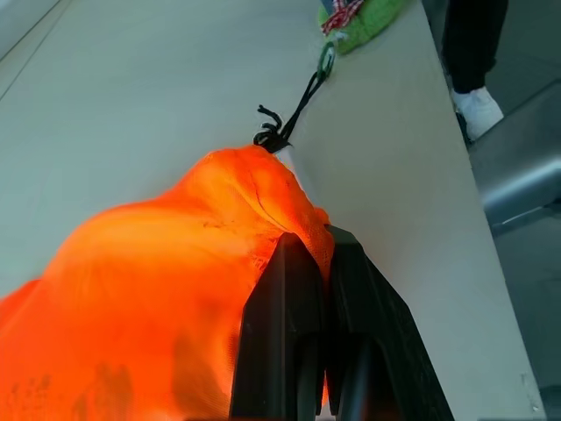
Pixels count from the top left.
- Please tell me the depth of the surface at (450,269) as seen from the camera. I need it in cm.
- 12.9 centimetres
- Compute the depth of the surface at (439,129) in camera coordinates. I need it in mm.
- 164 millimetres
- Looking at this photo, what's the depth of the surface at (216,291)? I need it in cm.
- 11.5 centimetres
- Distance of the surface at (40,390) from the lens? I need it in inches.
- 5.5 inches
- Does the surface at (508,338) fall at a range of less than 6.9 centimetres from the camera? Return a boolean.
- false
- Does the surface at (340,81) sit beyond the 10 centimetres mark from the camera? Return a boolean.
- true
